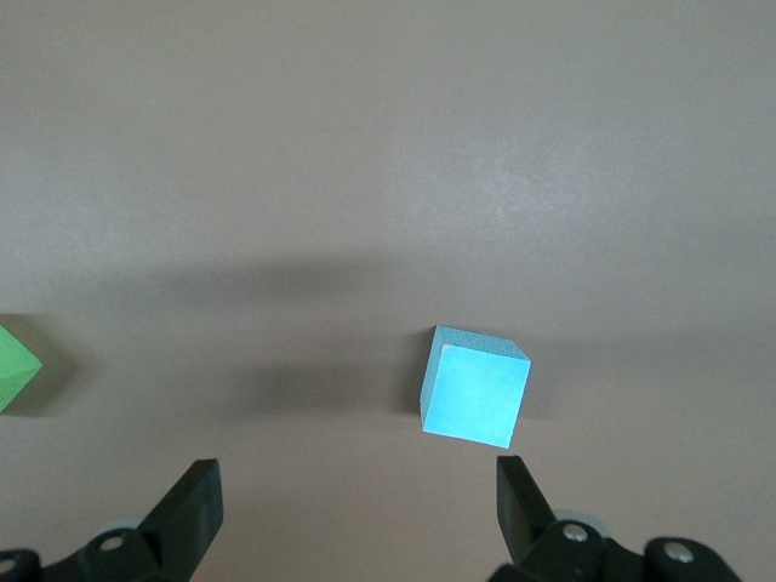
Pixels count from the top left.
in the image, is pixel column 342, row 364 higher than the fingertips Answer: yes
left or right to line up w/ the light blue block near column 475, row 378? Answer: right
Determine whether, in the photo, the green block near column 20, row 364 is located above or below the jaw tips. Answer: above
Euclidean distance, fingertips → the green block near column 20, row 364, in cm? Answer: 33.5 centimeters
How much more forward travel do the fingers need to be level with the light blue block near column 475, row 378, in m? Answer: 0.138 meters
